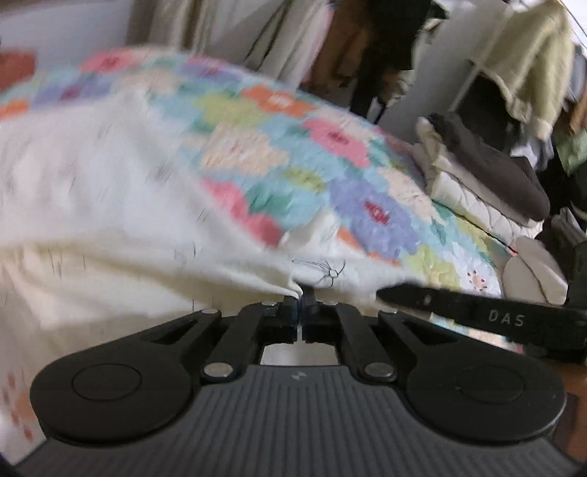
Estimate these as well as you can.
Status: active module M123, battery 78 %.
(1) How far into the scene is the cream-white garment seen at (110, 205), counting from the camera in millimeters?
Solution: 204
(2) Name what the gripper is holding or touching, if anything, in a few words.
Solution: a piece of white fabric
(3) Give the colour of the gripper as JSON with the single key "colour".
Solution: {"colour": "black"}
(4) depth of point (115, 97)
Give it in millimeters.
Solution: 345
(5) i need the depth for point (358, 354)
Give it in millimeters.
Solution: 65
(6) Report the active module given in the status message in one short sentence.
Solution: The active module is M123.
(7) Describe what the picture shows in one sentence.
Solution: A black robotic gripper pinches pale fabric over a colourful flower-patterned surface, with folded items and hanging clothes behind it.
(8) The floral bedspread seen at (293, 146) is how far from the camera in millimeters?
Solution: 429
